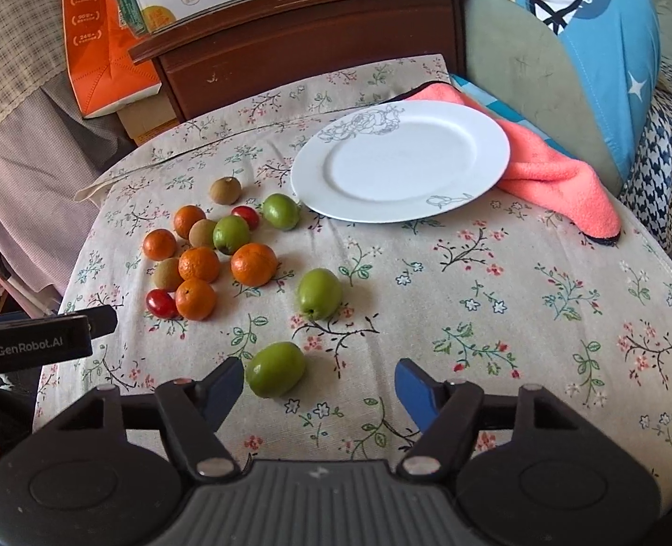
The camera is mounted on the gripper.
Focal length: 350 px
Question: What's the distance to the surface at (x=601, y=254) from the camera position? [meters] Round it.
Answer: The surface at (x=601, y=254) sits about 0.22 m away.

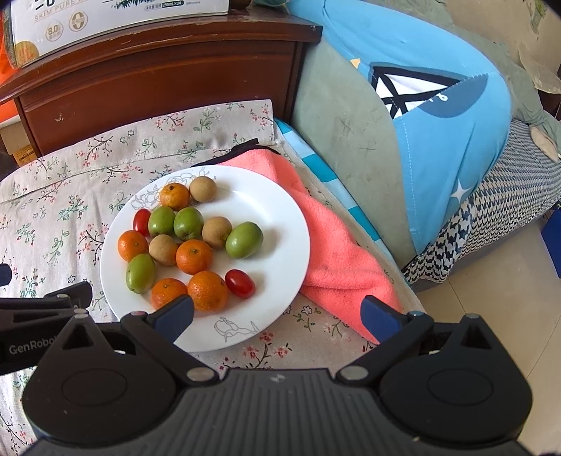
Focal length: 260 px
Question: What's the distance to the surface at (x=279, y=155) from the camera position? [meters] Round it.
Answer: The surface at (x=279, y=155) sits about 0.31 m away.

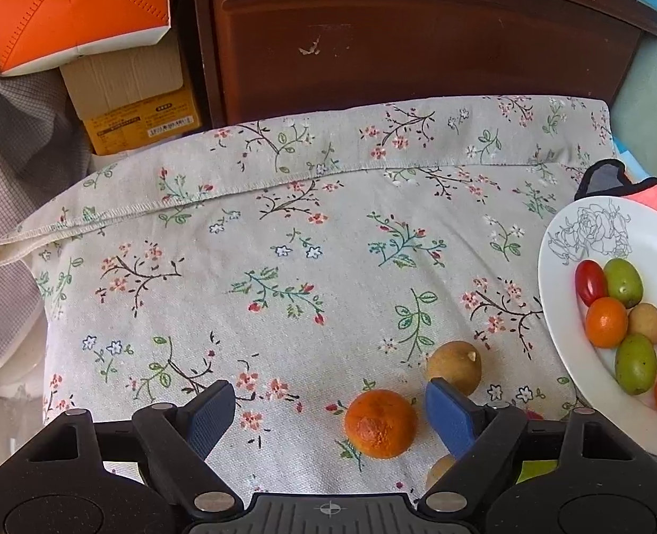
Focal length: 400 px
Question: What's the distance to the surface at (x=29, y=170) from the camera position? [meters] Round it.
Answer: The surface at (x=29, y=170) sits about 0.33 m away.

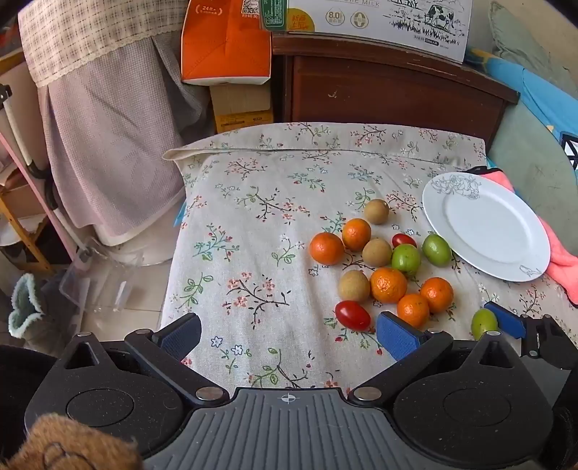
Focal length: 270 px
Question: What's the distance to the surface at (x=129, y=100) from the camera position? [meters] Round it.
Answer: The surface at (x=129, y=100) sits about 0.37 m away.

